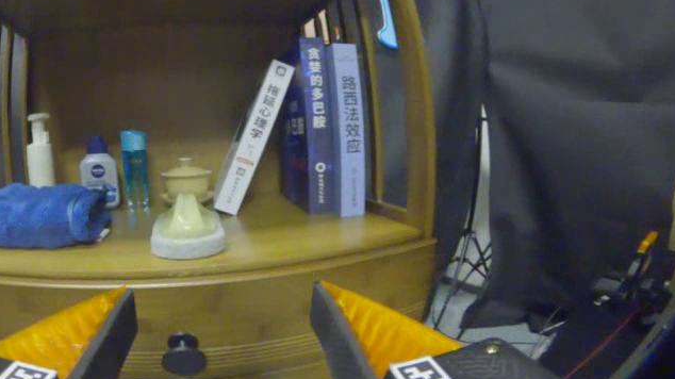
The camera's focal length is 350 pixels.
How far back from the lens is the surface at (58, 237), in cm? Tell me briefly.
26.6 centimeters, roughly.

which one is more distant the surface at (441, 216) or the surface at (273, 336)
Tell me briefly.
It would be the surface at (441, 216).

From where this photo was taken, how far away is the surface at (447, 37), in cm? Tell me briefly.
I'd say 89.6 centimeters.

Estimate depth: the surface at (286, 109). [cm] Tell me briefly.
53.6 centimeters.

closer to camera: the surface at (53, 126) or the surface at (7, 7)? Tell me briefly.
It looks like the surface at (7, 7) is nearer.

